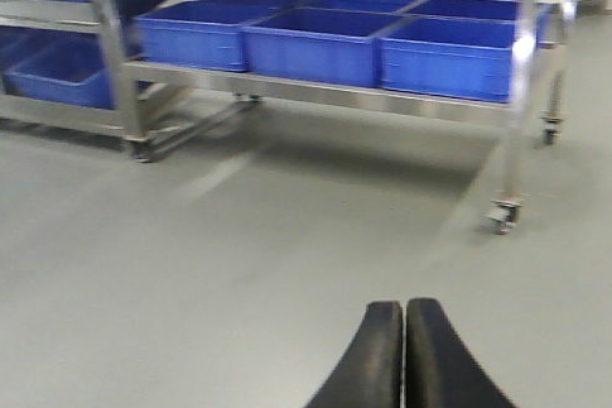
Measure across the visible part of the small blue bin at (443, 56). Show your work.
Actual size ≈ 39.4 cm
Opposite edges: (383, 51), (510, 62)
Size in pixels = √((510 - 383)² + (62 - 51)²) = 127 px
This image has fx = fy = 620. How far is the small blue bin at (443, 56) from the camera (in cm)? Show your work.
Depth = focal length · actual size / size in pixels = 620 · 39.4 / 127 = 192.3 cm
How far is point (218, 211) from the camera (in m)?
2.094
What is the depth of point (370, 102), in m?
1.933
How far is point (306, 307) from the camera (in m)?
1.630
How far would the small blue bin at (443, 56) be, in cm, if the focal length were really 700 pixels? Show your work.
Depth = focal length · actual size / size in pixels = 700 · 39.4 / 127 = 217.2 cm
